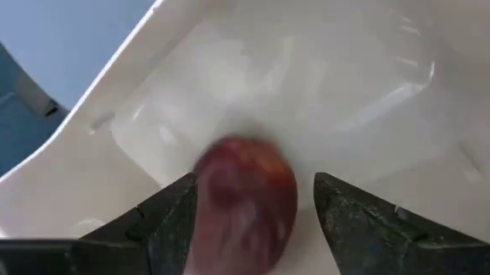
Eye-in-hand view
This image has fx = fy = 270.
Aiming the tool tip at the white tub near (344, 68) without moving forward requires 42 millimeters to the right and 41 millimeters up.
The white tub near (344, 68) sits 124 millimeters from the camera.
